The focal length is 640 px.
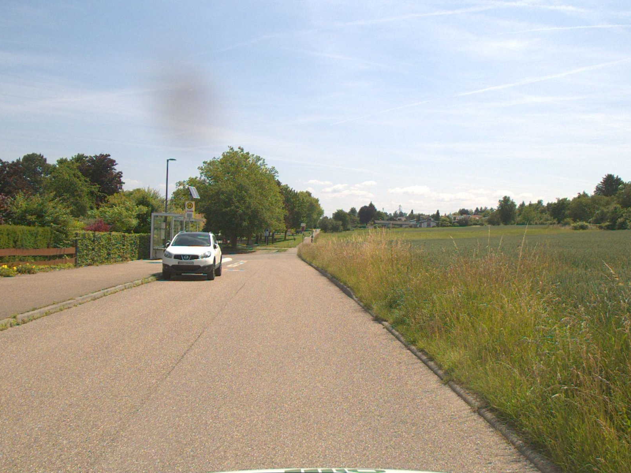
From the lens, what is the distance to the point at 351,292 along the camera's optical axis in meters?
16.4

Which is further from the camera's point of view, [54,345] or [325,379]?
[54,345]

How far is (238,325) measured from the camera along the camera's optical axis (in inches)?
418

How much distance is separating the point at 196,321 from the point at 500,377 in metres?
6.61

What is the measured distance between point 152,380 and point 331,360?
2.25 m

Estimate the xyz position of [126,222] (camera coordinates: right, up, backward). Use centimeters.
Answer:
(-1096, 78, -3669)

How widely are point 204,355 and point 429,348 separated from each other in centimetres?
283

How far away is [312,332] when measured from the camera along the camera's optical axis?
10055 millimetres

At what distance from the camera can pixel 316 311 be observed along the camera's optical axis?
12898 millimetres

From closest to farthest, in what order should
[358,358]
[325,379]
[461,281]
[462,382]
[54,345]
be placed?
[462,382] → [325,379] → [358,358] → [54,345] → [461,281]

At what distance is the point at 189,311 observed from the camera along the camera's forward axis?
1257 centimetres

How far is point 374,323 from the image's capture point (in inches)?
441

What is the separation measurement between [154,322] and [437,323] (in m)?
5.06

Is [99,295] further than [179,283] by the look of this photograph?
No

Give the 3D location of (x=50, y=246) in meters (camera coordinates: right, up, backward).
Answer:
(-9.17, -0.34, -21.81)

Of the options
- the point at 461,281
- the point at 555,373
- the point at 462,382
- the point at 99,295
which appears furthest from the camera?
the point at 99,295

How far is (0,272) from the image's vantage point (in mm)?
17223

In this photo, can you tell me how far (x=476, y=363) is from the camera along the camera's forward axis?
6.60 metres

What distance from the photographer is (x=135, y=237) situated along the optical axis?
1339 inches

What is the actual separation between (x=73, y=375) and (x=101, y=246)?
21.9 m

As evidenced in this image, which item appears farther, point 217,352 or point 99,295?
point 99,295

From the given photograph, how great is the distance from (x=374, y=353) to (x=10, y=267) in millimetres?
14071

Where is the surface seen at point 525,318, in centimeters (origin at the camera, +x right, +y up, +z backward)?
(212, -79, -648)
